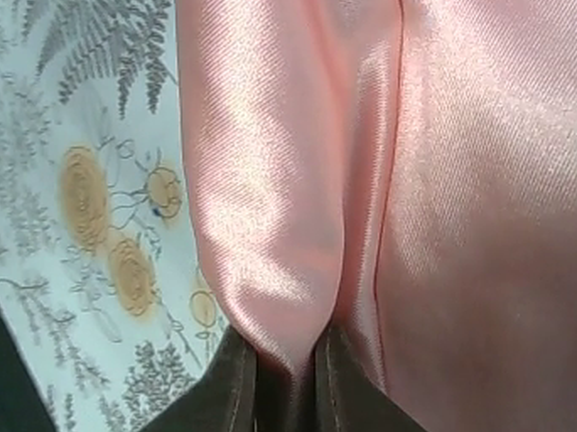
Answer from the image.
the shiny cloth at (x=508, y=86) L-R distance from jaws	Right by 4 cm
